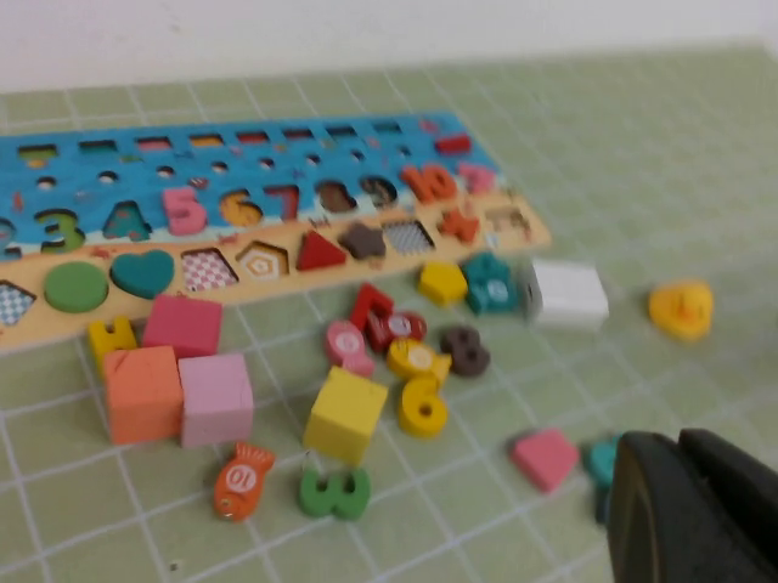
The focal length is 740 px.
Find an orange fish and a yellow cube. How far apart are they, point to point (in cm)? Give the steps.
Orange fish: pixel (244, 482), depth ~ 37.7 cm
Yellow cube: pixel (347, 414), depth ~ 39.1 cm
Offset in the image plane ~ 6.0 cm
Depth offset = 39.1 - 37.7 = 1.4 cm
Total distance = sqrt(offset in the image plane**2 + depth offset**2) = sqrt(6.0**2 + 1.4**2) = 6.2 cm
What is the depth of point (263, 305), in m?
0.470
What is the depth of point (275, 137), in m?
0.586
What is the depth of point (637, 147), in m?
0.737
